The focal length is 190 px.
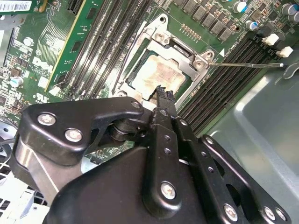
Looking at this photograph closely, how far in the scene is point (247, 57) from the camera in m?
0.18

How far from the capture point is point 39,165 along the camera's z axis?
64 millimetres

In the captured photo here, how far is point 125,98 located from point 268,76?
6.29 inches

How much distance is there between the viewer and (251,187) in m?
0.09

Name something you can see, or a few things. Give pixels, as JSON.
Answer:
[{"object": "thin wire lever", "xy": [245, 64]}]

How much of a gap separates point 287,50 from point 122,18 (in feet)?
0.48

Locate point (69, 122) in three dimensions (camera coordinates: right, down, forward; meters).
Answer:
(-0.031, 0.004, 0.073)

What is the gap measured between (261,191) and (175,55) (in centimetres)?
12.6

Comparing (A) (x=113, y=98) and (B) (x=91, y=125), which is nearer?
(B) (x=91, y=125)

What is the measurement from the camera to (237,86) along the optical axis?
7.69 inches

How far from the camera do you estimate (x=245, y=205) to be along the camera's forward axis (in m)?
0.09

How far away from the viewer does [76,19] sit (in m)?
0.13

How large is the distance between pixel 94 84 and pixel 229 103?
0.15 meters

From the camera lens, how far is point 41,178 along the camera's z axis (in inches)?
2.54

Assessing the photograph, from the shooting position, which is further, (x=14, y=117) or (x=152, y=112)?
(x=14, y=117)

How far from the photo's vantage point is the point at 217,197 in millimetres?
69

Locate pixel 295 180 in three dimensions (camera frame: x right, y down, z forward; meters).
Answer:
(0.101, 0.048, 0.126)
